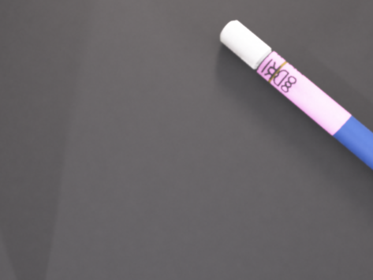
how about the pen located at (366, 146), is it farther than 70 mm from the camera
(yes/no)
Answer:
Yes.
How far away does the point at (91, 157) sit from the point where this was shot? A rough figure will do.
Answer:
144 mm or so.
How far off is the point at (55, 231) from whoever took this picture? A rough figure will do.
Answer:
Estimated at 136 mm.
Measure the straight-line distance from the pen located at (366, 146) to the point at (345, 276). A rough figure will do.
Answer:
It comes to 35 mm.
